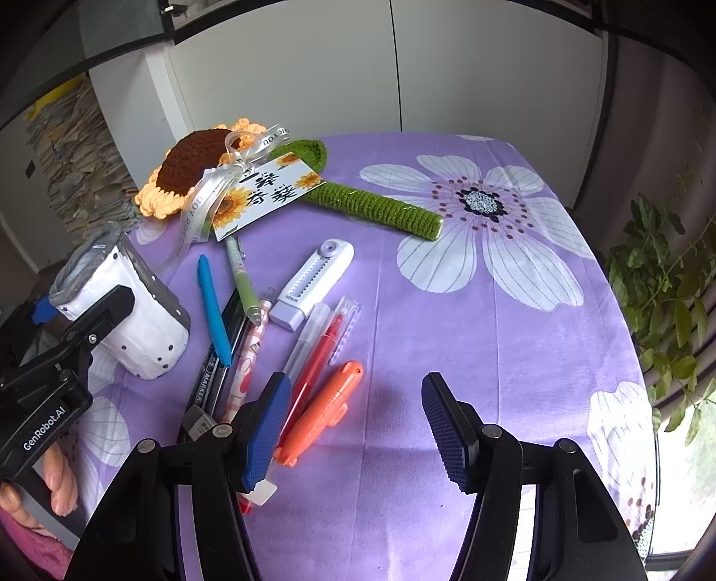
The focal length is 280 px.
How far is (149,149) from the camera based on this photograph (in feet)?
1.624

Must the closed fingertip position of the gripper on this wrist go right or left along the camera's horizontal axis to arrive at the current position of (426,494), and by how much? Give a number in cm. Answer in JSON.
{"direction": "right", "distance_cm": 3.3}

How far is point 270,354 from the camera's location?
0.168 metres

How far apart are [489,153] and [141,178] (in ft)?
2.869

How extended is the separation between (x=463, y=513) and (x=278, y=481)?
0.317ft

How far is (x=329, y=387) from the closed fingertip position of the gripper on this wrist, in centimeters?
1.9

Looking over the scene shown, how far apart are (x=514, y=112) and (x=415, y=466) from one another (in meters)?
0.706

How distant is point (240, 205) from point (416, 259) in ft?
0.548

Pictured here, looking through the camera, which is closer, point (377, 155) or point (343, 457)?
point (343, 457)

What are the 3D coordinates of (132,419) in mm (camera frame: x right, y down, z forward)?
(-167, 85, 142)

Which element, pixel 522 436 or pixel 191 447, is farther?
pixel 522 436

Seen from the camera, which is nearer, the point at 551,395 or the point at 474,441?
the point at 474,441

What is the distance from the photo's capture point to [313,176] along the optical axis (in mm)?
236

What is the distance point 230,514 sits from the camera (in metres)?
0.043

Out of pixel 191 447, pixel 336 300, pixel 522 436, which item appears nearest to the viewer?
pixel 191 447

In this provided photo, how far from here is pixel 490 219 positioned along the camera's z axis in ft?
0.736

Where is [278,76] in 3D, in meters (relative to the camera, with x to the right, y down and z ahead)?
(-0.171, -0.505, 0.432)

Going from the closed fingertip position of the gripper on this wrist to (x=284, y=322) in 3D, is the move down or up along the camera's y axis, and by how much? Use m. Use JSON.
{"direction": "up", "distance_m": 0.026}

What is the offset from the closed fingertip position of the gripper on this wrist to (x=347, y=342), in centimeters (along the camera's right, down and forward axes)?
(-0.6, -1.4, 3.8)

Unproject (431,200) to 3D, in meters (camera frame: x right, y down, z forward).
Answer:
(0.073, -0.101, 0.245)

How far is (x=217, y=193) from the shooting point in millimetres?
218

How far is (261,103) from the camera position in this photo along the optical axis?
0.486m

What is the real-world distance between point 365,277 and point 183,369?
14.9cm

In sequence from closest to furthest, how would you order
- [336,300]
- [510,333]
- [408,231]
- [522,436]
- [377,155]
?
[522,436] → [510,333] → [336,300] → [408,231] → [377,155]

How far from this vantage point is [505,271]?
0.186 meters

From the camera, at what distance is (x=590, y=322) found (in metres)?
0.149

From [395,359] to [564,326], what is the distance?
0.403 feet
